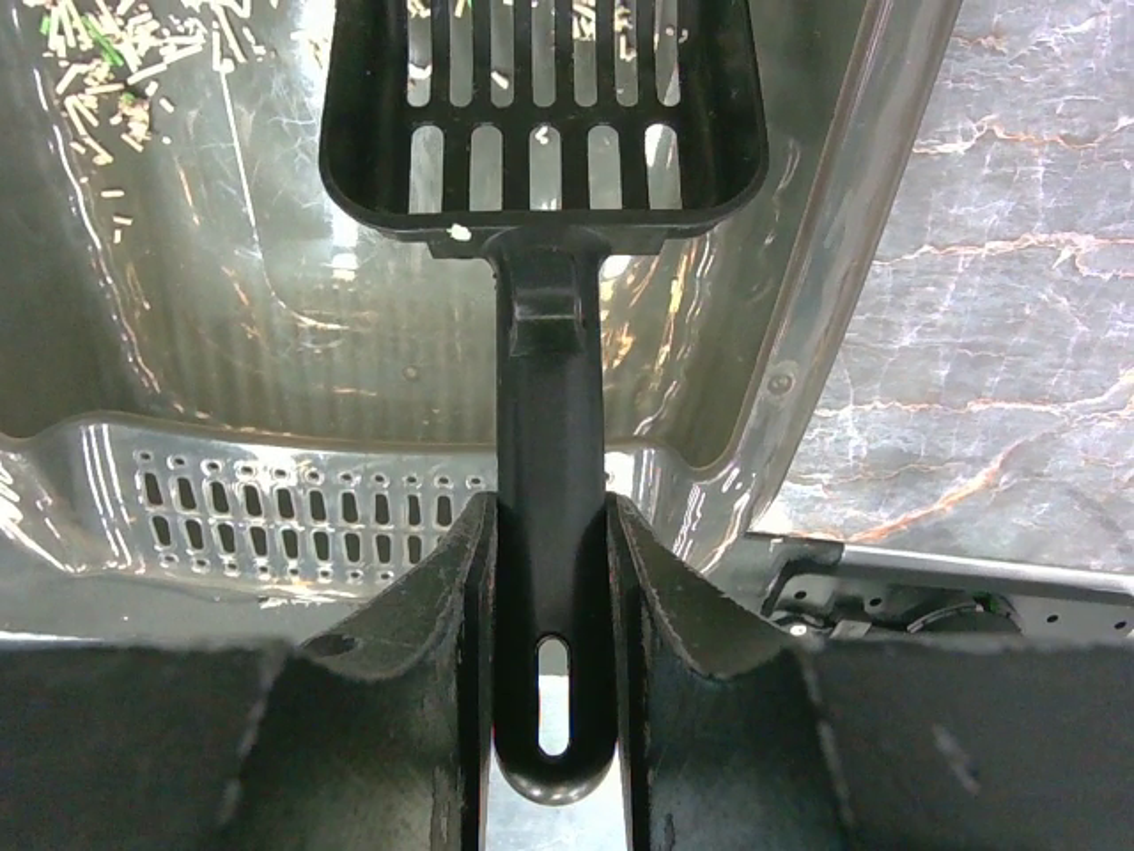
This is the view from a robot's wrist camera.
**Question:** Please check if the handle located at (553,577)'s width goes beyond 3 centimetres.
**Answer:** no

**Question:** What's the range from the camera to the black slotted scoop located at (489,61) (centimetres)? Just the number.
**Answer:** 15.8

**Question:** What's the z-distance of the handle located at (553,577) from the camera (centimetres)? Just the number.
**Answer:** 12.6

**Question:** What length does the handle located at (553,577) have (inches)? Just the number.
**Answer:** 4.1

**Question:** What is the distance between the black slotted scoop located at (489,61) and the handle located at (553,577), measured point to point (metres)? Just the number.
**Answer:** 0.116

